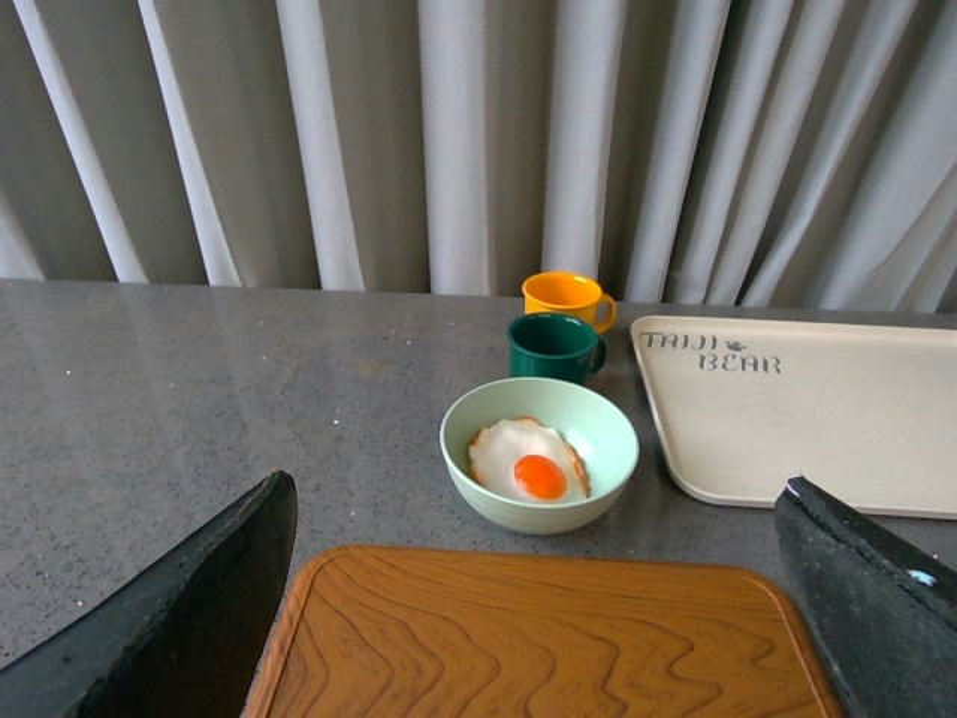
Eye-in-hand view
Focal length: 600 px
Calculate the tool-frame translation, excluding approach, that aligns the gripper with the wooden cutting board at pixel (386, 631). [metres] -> Left 0.058 metres, down 0.216 metres
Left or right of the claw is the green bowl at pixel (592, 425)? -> Right
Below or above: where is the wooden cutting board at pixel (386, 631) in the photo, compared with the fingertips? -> Below
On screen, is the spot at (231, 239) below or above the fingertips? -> Above
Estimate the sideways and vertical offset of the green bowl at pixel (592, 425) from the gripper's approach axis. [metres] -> Right 0.076 metres, down 0.187 metres
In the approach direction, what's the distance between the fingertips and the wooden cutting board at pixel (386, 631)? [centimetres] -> 13.0 centimetres
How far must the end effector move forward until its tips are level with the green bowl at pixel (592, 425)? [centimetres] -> 28.1 centimetres
